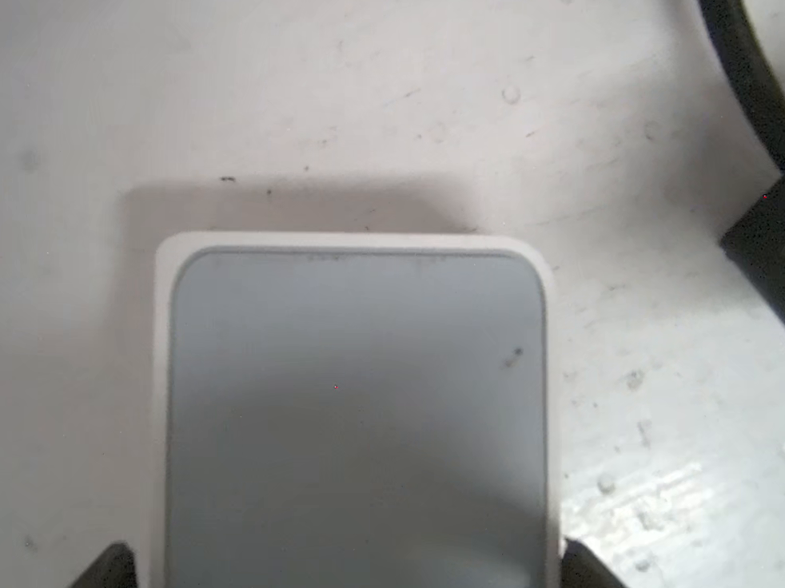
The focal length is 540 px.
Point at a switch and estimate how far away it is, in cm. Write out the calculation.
Location: (353, 456)
Endpoints: (153, 492), (551, 492)
Size in pixels = 551 - 153 = 398 px
True size: about 6.7 cm
Distance = focal length * true size / size in pixels = 540 * 6.7 / 398 = 9.1 cm
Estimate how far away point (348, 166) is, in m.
0.11
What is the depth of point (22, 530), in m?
0.11
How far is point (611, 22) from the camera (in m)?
0.11
